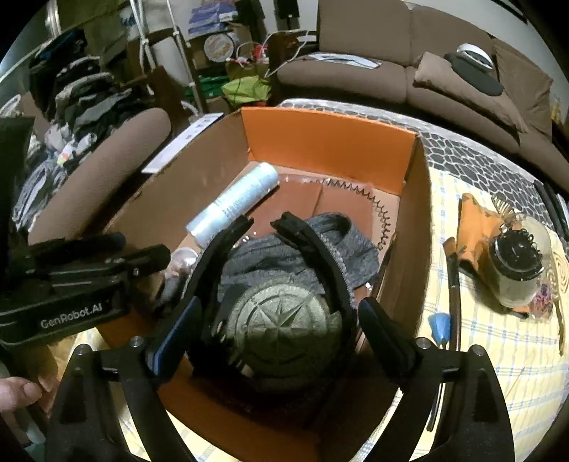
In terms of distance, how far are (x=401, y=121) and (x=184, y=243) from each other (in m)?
0.486

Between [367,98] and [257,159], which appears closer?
[257,159]

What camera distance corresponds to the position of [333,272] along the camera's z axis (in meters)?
0.144

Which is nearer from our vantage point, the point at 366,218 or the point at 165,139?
the point at 366,218

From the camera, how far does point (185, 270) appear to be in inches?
7.71

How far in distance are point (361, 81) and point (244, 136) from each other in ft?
2.466

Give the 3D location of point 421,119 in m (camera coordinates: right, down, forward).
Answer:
(0.607, -0.496, 0.689)

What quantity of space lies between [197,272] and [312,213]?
13.6 centimetres

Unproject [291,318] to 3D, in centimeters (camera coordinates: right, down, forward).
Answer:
(0.9, 5.6, 14.1)

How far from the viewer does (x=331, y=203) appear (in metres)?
0.250

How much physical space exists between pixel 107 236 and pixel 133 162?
1.999 feet

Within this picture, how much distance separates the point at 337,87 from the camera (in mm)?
765

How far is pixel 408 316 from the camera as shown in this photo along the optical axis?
0.344 feet

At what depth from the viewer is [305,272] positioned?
7.49 inches

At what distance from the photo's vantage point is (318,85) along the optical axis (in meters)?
0.797

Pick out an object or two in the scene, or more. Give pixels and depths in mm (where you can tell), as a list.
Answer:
- desk [514,379]
- grey knitted cloth [354,256]: 166 mm
- jar [515,270]

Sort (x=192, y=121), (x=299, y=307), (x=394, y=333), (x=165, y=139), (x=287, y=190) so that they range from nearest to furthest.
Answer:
(x=394, y=333), (x=299, y=307), (x=287, y=190), (x=165, y=139), (x=192, y=121)

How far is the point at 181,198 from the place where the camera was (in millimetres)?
239
